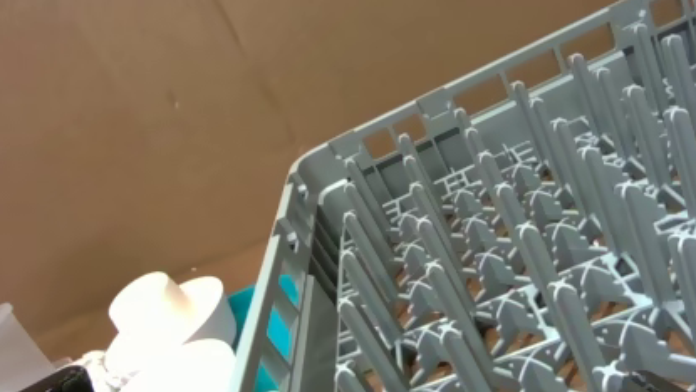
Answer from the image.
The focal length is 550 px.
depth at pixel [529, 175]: 46 centimetres
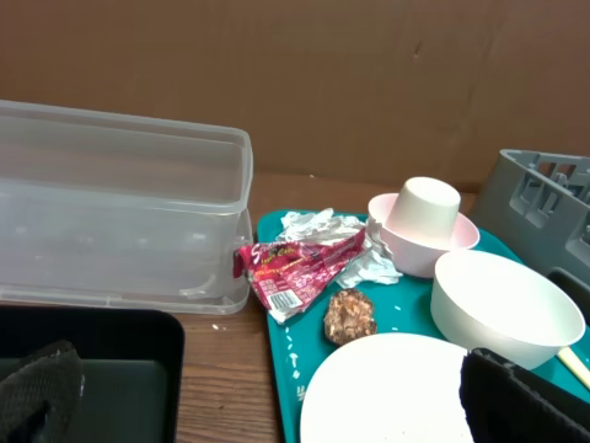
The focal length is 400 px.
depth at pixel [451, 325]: 34 centimetres
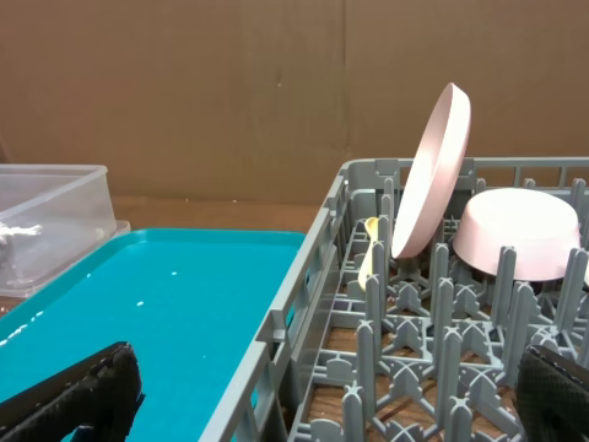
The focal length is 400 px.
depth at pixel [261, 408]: 23 centimetres
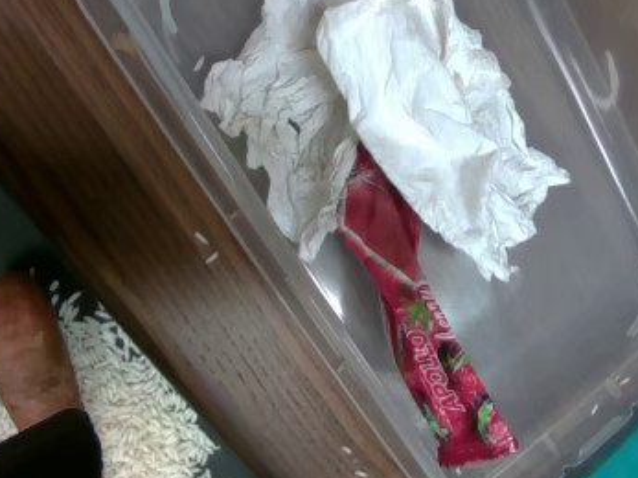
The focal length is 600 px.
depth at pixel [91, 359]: 25 centimetres
